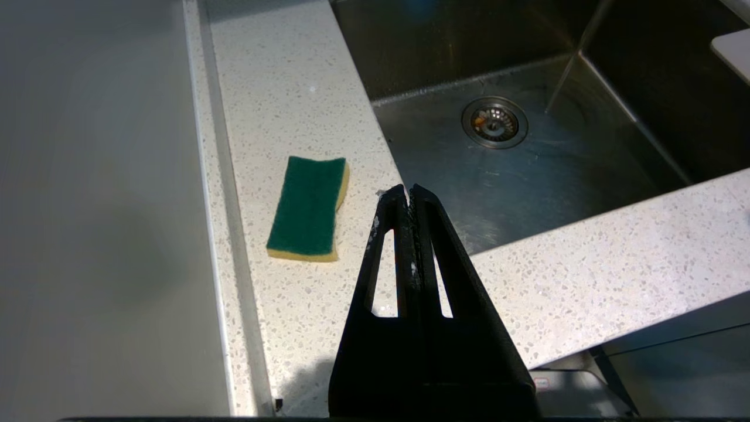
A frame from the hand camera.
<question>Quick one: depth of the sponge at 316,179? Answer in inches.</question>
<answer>15.3 in.</answer>
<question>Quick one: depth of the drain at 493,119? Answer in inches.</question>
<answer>26.8 in.</answer>
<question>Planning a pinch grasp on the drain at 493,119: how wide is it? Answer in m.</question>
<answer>0.117 m.</answer>
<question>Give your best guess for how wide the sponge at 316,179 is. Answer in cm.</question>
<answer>5.9 cm.</answer>
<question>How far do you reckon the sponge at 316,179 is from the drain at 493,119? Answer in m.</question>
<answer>0.426 m.</answer>
